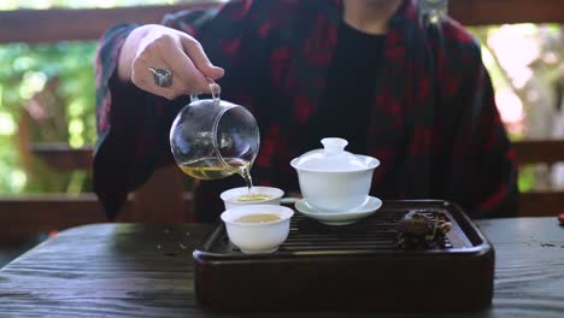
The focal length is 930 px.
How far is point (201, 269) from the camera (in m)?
1.040
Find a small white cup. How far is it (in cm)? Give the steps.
Location: (258, 230)
Endpoints: (225, 228), (288, 227)
Apparent span = sqrt((288 - 225)**2 + (228 - 227)**2) = 63 px
Real span ~ 7.1 cm
Depth = focal length * real span / apparent span = 930 * 7.1 / 63 = 104.8 cm
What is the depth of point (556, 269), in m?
1.136
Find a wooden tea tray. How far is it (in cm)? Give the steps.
Location: (351, 268)
Endpoints: (197, 275), (493, 260)
Apparent span = sqrt((493 - 197)**2 + (275 - 260)**2) = 296 px
Real span ~ 32.9 cm
Depth = focal length * real span / apparent span = 930 * 32.9 / 296 = 103.4 cm
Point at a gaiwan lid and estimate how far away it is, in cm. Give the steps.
Location: (334, 158)
Endpoints: (293, 159), (379, 162)
Apparent span = sqrt((379 - 293)**2 + (162 - 159)**2) = 86 px
Real span ~ 10.4 cm
Depth = focal length * real span / apparent span = 930 * 10.4 / 86 = 112.5 cm
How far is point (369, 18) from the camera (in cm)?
163.9
